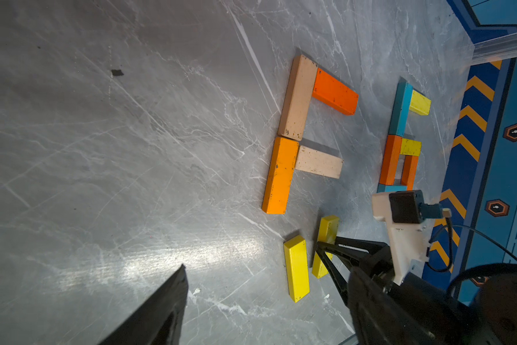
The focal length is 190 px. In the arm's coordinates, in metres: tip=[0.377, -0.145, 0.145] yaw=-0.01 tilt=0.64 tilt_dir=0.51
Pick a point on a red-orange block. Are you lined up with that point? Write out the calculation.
Red-orange block: pixel (332, 92)
Spot straight below the gripper: (203, 202)
Offset right in the image ≈ 0.169 m
Offset up in the image ≈ 0.117 m
Image right, in the arm's axes = (cos(yaw), sin(yaw)) = (cos(-0.01), sin(-0.01)) = (1.000, -0.010)
Image up, in the arm's axes = (-sin(yaw), cos(yaw)) = (0.010, 1.000)
Move = offset right × image right + offset up × image up = 0.169 × (1.000, -0.010) + 0.117 × (0.010, 1.000) = (0.170, 0.115) m
New position = tip + move = (0.377, -0.145) + (0.170, 0.115) = (0.547, -0.030) m
Length of the move = √(0.170² + 0.115²) = 0.205 m
Lined up (within 0.02 m)? 0.205 ≥ 0.02, so no
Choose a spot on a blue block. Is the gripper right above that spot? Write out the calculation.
Blue block: pixel (403, 98)
Spot straight below the gripper: (203, 202)
Offset right in the image ≈ 0.362 m
Offset up in the image ≈ 0.126 m
Image right, in the arm's axes = (cos(yaw), sin(yaw)) = (cos(-0.01), sin(-0.01)) = (1.000, -0.010)
Image up, in the arm's axes = (-sin(yaw), cos(yaw)) = (0.010, 1.000)
Move = offset right × image right + offset up × image up = 0.362 × (1.000, -0.010) + 0.126 × (0.010, 1.000) = (0.363, 0.122) m
New position = tip + move = (0.377, -0.145) + (0.363, 0.122) = (0.740, -0.023) m
Length of the move = √(0.363² + 0.122²) = 0.383 m
Lined up (within 0.02 m)? 0.383 ≥ 0.02, so no
